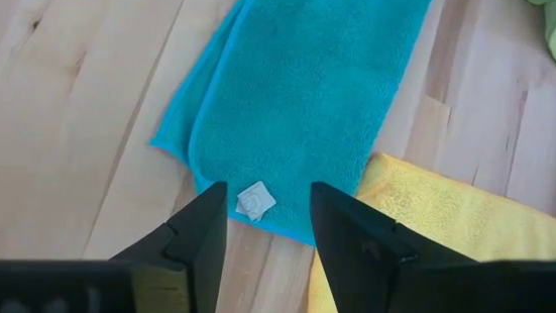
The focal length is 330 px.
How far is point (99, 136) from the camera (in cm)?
21.2
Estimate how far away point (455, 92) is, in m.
0.31
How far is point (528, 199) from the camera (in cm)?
33.1
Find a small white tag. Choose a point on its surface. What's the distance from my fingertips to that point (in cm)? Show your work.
Where the fingertips would meet: at (269, 193), depth ≈ 10.9 cm
Small white tag: at (257, 201), depth ≈ 23.4 cm
Ahead = object depth - fingertip depth = 23.4 - 10.9 = 12.5 cm
Right of the fingertips ≈ 0.3 cm
Down from the fingertips ≈ 2.7 cm
Straight-line distance = √(ahead² + right² + down²) = √(12.5² + 0.3² + 2.7²) = 12.8 cm
